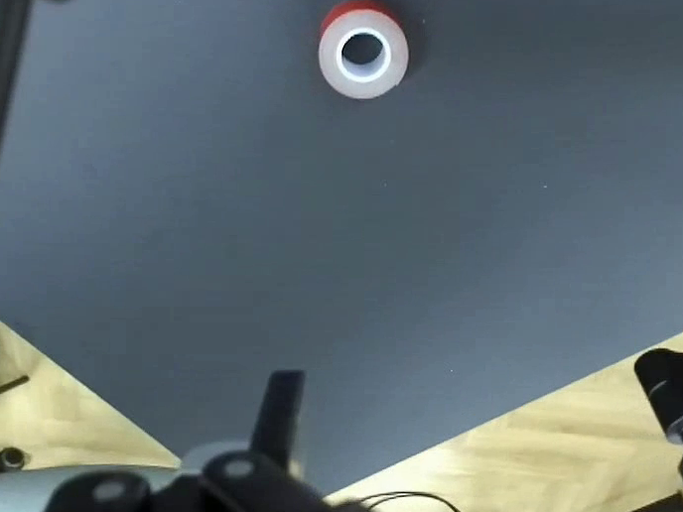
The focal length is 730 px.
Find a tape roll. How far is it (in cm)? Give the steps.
Pixel: (357, 18)
Edges: (363, 0), (363, 98)
Size in the image = 98 - 0 = 98 px
True size ≈ 5.5 cm
Depth = focal length × true size / size in the image = 730 × 5.5 / 98 = 41.0 cm
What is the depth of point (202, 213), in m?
0.519
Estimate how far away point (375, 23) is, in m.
0.418
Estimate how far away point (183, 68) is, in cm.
45.2
